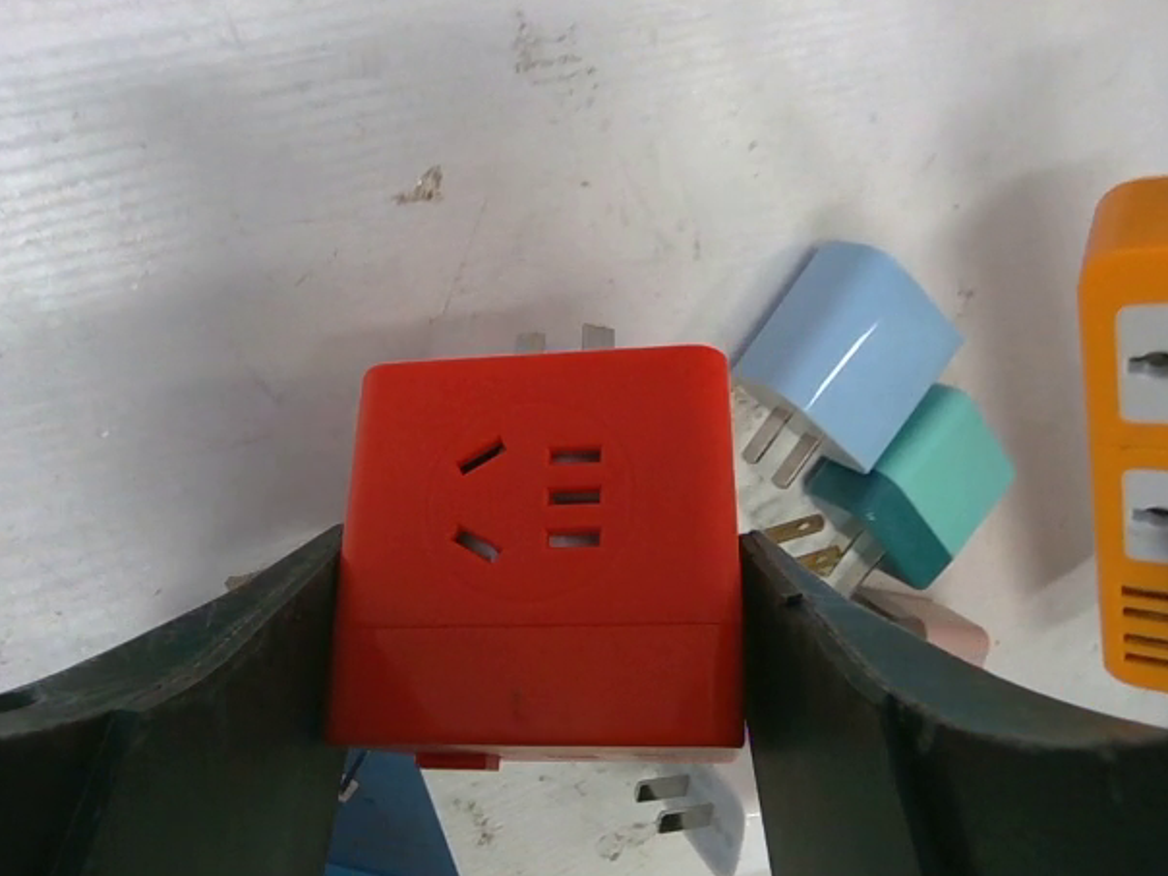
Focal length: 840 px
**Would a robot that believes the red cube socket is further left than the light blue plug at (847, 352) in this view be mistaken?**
no

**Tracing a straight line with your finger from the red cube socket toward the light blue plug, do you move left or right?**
right

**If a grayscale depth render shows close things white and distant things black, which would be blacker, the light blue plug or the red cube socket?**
the light blue plug

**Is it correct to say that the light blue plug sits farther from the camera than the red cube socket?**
yes

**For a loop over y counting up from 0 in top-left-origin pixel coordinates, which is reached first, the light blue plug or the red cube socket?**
the light blue plug

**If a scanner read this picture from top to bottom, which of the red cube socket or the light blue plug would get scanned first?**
the light blue plug

